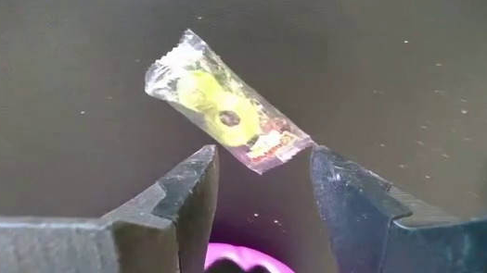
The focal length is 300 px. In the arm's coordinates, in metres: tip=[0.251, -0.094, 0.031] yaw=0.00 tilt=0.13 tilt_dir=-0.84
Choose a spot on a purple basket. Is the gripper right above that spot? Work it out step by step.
Purple basket: pixel (248, 257)
Going straight down, the gripper lands at: (254, 112)
Error right in the image ≈ -0.005 m
Error up in the image ≈ -0.085 m
Image right, in the arm's axes = (cos(yaw), sin(yaw)) = (cos(0.00), sin(0.00)) = (1.000, 0.000)
Image up, in the arm's axes = (-sin(yaw), cos(yaw)) = (0.000, 1.000)
Move = error right · image right + error up · image up = -0.005 · (1.000, 0.000) + (-0.085) · (0.000, 1.000) = (-0.005, -0.085) m
New position = tip + move = (0.251, -0.094) + (-0.005, -0.085) = (0.246, -0.179) m
Distance to move = √((-0.005)² + (-0.085)²) = 0.085 m
Lined up (within 0.02 m)? 0.085 ≥ 0.02, so no
